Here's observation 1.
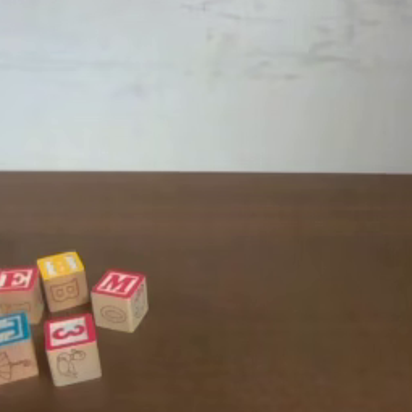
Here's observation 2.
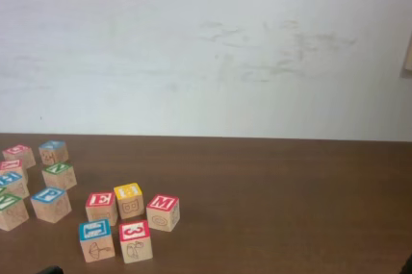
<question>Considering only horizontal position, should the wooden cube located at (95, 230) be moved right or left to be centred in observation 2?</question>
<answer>Right.</answer>
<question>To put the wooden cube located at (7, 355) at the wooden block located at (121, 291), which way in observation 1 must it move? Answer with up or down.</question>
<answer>Up.</answer>
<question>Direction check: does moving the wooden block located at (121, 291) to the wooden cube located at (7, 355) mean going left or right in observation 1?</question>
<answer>Left.</answer>
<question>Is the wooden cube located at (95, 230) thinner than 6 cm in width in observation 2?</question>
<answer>Yes.</answer>
